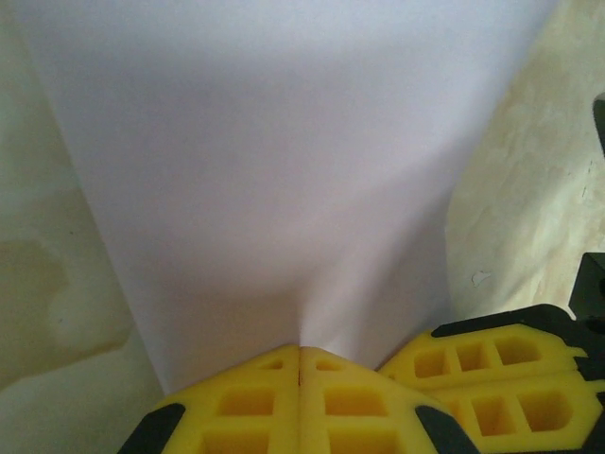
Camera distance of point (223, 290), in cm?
Approx. 7.8 centimeters
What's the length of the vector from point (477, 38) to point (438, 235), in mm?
Approx. 62 millimeters
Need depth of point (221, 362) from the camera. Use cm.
Approx. 8.2 centimeters
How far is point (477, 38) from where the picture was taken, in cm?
Approx. 11.3 centimeters
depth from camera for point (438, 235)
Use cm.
Approx. 12.5 centimeters
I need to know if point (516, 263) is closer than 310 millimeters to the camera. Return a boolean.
True
